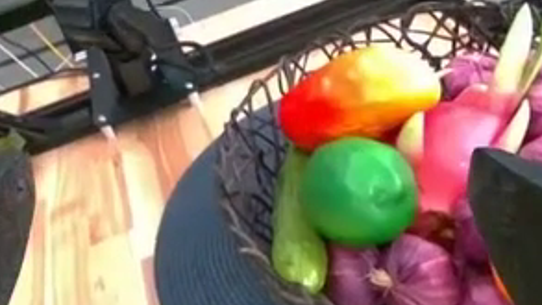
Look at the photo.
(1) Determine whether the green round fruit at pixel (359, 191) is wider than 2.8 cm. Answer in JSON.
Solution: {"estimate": true}
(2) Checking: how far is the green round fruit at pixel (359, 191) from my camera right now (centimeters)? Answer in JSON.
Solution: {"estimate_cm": 34.2}
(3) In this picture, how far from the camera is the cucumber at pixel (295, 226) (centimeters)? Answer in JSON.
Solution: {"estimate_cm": 38.2}
